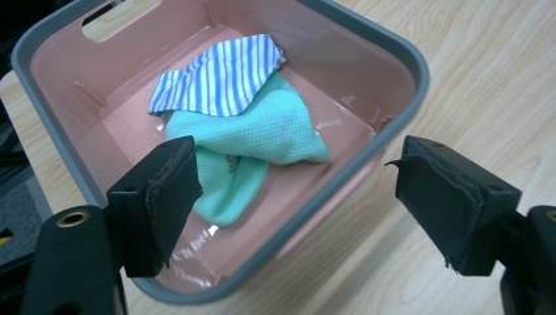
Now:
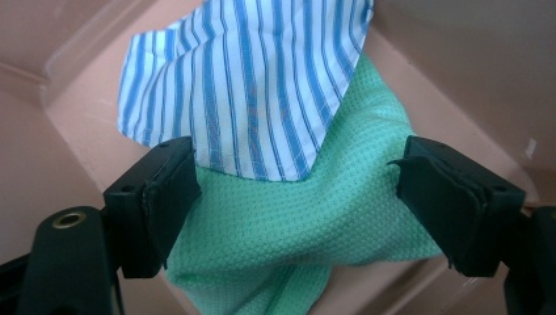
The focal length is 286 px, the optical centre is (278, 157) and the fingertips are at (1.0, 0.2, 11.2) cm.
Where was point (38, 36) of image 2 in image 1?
[109, 80]
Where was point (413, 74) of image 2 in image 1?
[305, 83]
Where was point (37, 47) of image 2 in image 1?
[106, 86]
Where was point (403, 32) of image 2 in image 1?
[301, 67]
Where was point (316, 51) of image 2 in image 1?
[251, 69]
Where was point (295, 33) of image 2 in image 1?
[243, 63]
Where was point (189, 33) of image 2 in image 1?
[191, 65]
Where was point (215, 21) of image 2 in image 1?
[203, 58]
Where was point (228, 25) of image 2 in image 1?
[209, 58]
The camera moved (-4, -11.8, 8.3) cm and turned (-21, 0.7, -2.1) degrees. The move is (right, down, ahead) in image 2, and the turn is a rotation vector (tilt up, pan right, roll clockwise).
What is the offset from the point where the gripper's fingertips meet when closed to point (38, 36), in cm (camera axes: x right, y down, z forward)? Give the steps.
In image 1: (109, 80)
Lens distortion: small
Corrected for the turn = (109, 80) rotated by (21, -0.7, 2.1) degrees = (75, -61)
Disparity in y = -61 - 36 = -97 px
Pixels from centre = -61 - 157 = -218 px
Depth = (focal length × move down - pixels from centre × move ahead) / disparity = (286 × (-11.8) - (-218) × 8.3) / (-97) = (-3374.8 - (-1809.4)) / (-97) = -1565.4 / (-97) = 16.1 cm
Right of the camera = (x - centre x) × depth / focal length = (38 - 278) × 16.1 / 286 = -13.5 cm
Down from the camera = (y - centre y) × depth / focal length = (36 - 157) × 16.1 / 286 = -6.8 cm
Offset = (right, down, depth) - fingertips = (-13.5, -6.8, 16.1) - (1.0, 0.2, 11.2) = (-14.5, -7.0, 4.9) cm
Between the fingers? no
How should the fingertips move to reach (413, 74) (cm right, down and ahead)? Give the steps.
In image 1: (305, 83)
Lens distortion: small
Corrected for the turn = (305, 83) rotated by (21, -0.7, 2.1) degrees = (312, -46)
Disparity in y = -46 - 74 = -120 px
Pixels from centre = -46 - 157 = -203 px
Depth = (focal length × move down - pixels from centre × move ahead) / disparity = (286 × (-11.8) - (-203) × 8.3) / (-120) = (-3374.8 - (-1684.9)) / (-120) = -1689.9 / (-120) = 14.1 cm
Right of the camera = (x - centre x) × depth / focal length = (413 - 278) × 14.1 / 286 = 6.7 cm
Down from the camera = (y - centre y) × depth / focal length = (74 - 157) × 14.1 / 286 = -4.1 cm
Offset = (right, down, depth) - fingertips = (6.7, -4.1, 14.1) - (1.0, 0.2, 11.2) = (5.7, -4.3, 2.9) cm
Between the fingers? no
